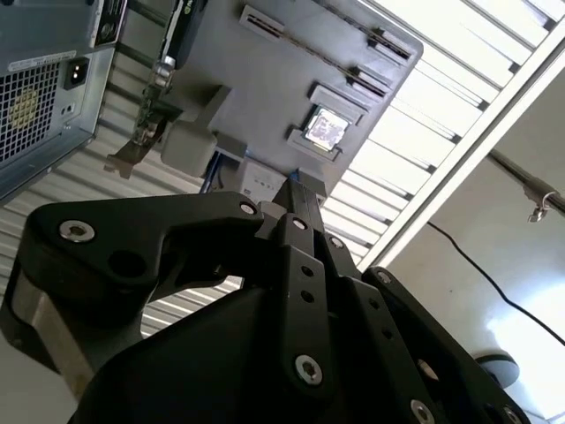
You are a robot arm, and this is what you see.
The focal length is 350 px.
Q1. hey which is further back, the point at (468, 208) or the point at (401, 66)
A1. the point at (468, 208)

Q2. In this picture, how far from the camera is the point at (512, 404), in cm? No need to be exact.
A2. ~8 centimetres

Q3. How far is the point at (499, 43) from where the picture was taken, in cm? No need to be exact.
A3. ~32 centimetres

